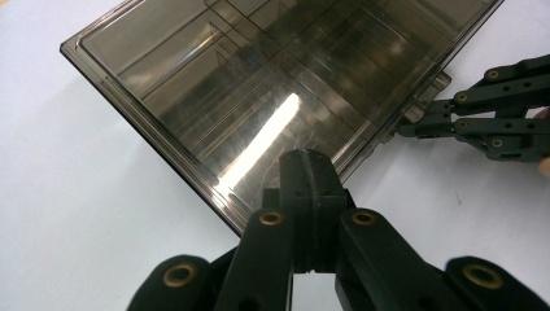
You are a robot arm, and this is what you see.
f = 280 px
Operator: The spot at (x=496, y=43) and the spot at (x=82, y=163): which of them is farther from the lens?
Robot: the spot at (x=496, y=43)
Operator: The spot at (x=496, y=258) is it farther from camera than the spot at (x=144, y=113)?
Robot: yep
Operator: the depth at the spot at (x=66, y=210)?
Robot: roughly 201mm
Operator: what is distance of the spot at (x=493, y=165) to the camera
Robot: roughly 234mm
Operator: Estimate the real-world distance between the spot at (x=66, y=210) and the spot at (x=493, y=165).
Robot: roughly 336mm
